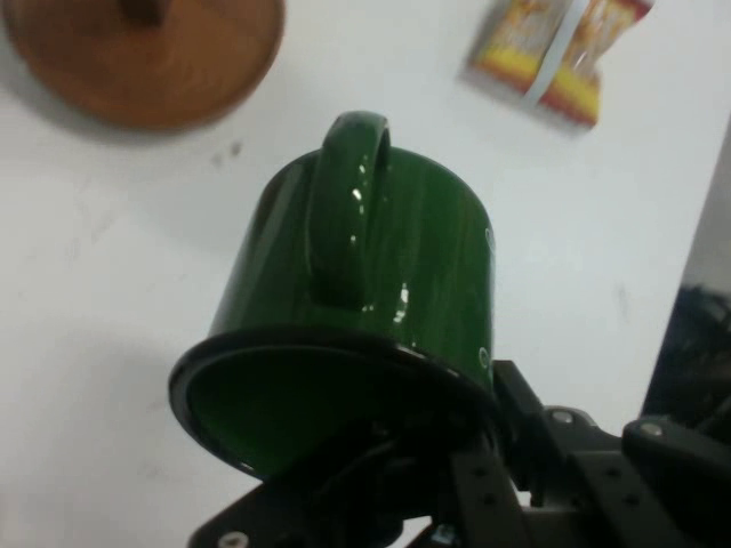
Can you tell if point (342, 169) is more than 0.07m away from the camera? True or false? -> true
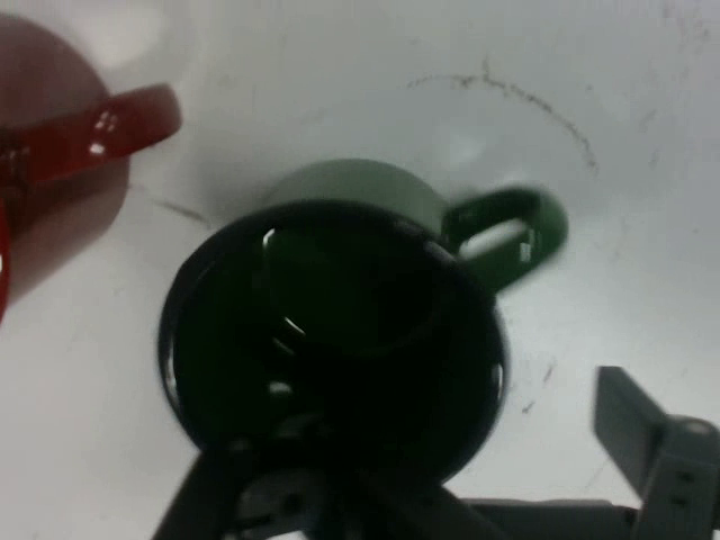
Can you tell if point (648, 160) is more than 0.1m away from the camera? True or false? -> true
